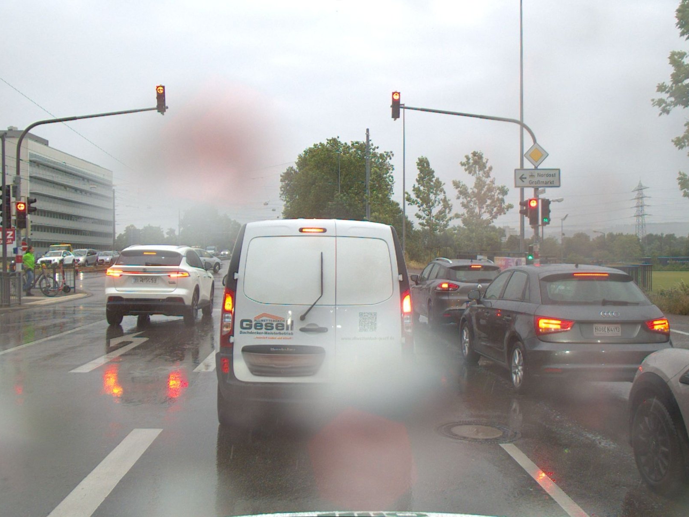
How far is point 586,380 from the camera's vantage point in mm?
7241

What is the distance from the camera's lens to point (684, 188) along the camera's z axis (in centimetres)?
1824

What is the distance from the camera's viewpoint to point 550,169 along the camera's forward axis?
23266 mm

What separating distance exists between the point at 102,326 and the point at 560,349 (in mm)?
9954

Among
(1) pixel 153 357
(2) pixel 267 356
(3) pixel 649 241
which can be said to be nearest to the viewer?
(2) pixel 267 356

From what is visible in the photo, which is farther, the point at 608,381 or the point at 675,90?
the point at 675,90

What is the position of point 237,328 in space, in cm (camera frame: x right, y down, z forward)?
(-89, 56, 574)

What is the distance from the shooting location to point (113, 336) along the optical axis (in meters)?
14.1

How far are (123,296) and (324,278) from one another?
9316 millimetres

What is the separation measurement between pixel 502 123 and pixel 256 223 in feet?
62.0

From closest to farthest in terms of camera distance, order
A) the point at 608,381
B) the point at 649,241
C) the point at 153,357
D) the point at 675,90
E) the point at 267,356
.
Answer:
the point at 267,356 → the point at 608,381 → the point at 153,357 → the point at 675,90 → the point at 649,241

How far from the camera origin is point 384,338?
579 cm

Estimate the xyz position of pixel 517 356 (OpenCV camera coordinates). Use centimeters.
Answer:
(192, 104, 775)

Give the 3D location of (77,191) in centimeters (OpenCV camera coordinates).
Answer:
(-529, -127, 1370)

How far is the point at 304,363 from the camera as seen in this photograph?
5.68 metres

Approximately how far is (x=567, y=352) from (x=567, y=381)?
0.29 meters

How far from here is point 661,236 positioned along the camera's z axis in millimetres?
22175

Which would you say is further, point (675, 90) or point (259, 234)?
point (675, 90)

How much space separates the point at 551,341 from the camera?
734 centimetres

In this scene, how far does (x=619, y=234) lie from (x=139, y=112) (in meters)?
16.1

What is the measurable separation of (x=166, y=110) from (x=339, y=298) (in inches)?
723

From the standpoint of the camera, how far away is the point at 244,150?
580cm

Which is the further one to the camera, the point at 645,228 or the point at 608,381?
the point at 645,228
